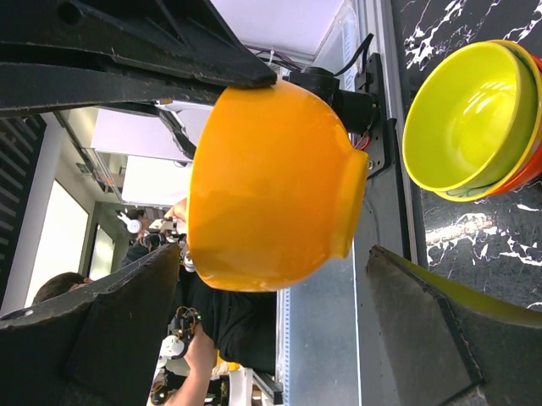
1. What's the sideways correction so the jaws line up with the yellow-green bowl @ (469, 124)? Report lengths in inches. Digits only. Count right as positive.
+6.8
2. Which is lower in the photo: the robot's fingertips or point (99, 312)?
point (99, 312)
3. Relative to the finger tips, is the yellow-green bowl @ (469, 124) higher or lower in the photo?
higher
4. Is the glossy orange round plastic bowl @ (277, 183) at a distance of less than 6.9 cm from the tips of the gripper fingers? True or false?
true
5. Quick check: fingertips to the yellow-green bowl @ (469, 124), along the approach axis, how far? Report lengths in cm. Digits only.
15.8
